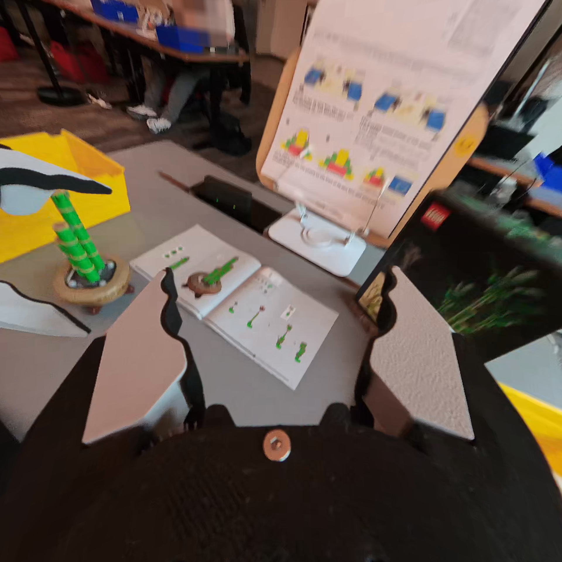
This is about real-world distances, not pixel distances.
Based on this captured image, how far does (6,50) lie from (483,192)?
5.063m

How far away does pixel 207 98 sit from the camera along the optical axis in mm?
2688

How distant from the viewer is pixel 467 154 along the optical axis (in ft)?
1.128

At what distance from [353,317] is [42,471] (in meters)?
0.465

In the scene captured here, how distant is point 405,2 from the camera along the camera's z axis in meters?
0.332

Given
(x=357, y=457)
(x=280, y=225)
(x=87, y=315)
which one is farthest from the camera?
(x=280, y=225)

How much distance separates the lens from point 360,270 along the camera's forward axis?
565 mm

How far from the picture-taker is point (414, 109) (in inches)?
13.77

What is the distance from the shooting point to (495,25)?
0.298 metres

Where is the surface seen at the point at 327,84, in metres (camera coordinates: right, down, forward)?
(0.077, -0.326, 0.391)

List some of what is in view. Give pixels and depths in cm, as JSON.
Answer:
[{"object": "open instruction booklet", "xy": [243, 304], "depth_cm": 43.5}, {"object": "bamboo model", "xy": [88, 273], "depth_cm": 34.3}]

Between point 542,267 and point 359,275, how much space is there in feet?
1.077

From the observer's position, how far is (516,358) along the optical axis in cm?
48.4

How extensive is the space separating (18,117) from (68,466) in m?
3.374

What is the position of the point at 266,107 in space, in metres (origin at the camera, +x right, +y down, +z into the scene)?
(-0.223, -2.613, 3.558)

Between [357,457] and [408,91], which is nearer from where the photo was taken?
[357,457]

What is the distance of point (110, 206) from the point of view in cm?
50.6

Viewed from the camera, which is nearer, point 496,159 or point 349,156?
point 349,156
